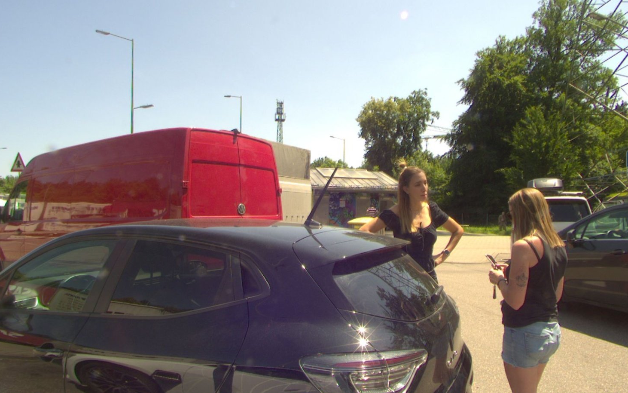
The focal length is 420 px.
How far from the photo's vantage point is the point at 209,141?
5200 mm

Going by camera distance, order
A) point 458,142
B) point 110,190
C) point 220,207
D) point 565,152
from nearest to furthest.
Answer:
point 220,207 → point 110,190 → point 565,152 → point 458,142

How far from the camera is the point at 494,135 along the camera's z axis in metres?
51.1

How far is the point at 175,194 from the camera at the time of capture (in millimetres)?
4924

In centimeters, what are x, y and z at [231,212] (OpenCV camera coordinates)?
(-105, 20, 536)

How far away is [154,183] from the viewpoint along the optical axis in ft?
17.1

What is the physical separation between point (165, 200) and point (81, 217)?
6.56ft

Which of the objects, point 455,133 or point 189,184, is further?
point 455,133

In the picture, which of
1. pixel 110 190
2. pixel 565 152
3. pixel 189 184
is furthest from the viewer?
pixel 565 152

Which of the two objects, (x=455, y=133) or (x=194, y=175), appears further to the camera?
(x=455, y=133)

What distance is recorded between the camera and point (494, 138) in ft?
166

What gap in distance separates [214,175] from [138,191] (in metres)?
1.03

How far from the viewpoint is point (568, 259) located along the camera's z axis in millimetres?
2210

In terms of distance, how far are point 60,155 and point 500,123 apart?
175 feet

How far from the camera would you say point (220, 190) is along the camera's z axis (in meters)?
5.25

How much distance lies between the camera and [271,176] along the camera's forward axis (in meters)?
6.13

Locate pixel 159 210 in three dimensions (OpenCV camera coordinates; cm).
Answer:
(-187, 17, 508)

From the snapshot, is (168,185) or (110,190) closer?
(168,185)

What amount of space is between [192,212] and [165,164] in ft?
2.28

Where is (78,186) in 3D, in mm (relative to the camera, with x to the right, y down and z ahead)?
(-3535, -141, 6306)

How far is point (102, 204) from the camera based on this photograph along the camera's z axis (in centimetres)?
583

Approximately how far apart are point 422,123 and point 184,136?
203 ft

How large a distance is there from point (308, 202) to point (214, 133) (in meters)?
4.36
